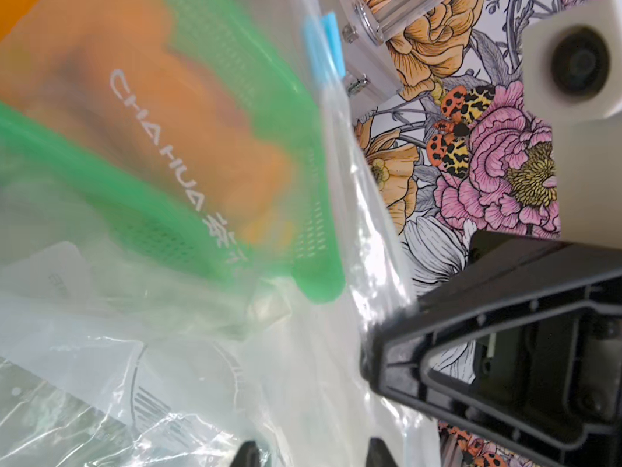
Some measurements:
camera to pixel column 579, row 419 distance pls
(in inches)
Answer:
about 4.7 in
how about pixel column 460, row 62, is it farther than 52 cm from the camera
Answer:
yes
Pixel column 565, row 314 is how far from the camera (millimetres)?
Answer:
about 123 mm
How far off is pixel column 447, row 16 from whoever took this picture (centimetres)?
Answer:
about 72.7 cm
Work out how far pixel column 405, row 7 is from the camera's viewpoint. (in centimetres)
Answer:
about 74.1 cm
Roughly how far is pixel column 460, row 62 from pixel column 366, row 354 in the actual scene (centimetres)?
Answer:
about 73.3 cm
